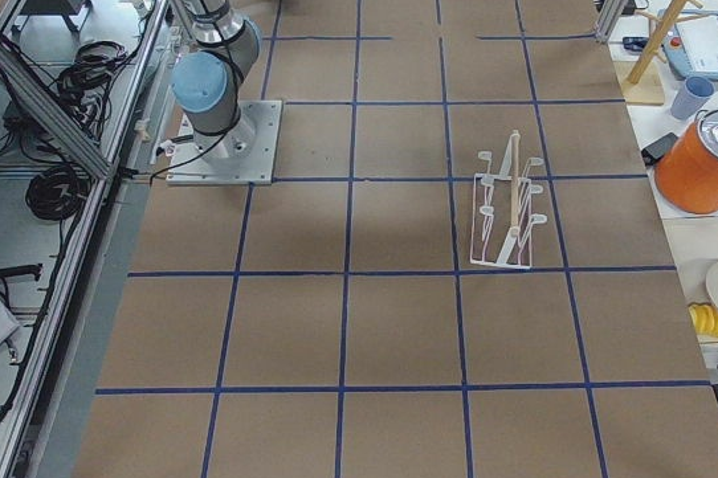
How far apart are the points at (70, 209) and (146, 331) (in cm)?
116.6
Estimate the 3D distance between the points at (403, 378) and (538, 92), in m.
0.817
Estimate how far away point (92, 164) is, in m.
1.917
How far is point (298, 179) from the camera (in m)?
1.181
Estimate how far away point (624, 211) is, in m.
1.131
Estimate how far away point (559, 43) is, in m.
1.402
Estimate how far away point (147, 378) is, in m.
0.956
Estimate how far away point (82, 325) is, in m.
1.831
